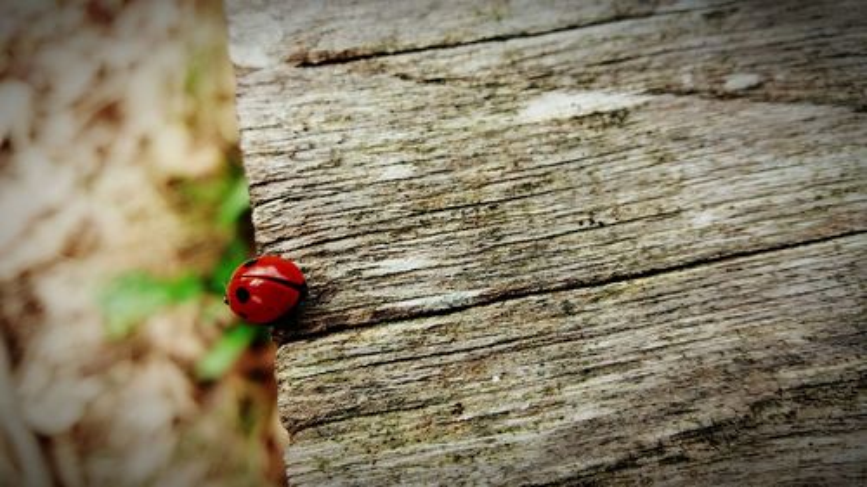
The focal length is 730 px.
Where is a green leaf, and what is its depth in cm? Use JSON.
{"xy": [143, 298], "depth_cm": 11.0}
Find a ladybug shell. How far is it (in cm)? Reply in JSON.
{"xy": [266, 290], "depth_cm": 5.8}
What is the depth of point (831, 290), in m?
0.06
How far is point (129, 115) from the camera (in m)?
0.12
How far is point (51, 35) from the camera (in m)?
0.12
